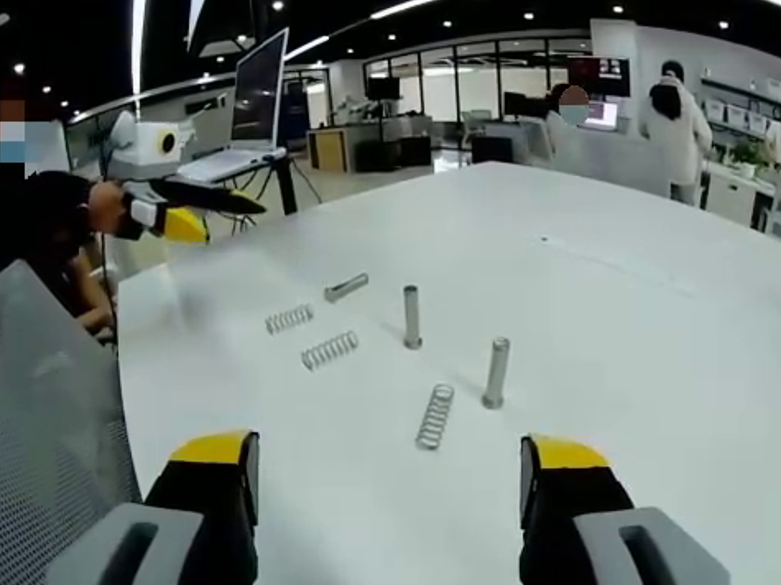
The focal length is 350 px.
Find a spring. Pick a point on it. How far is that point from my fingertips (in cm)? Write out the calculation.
Where the fingertips would meet: pixel (394, 447), depth ≈ 12.5 cm
Spring: pixel (341, 345), depth ≈ 32.0 cm
Forward = object depth − fingertip depth = 32.0 − 12.5 = 19.5 cm
Right of the fingertips ≈ -4.4 cm
Down from the fingertips ≈ -0.8 cm
Total distance = √(forward² + right² + down²) = √(19.5² + (-4.4)² + (-0.8)²) = 20.0 cm
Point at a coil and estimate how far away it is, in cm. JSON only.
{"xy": [300, 314], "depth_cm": 37.2}
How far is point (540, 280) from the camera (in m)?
0.394
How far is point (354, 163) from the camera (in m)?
4.816
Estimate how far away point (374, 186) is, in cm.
407.4
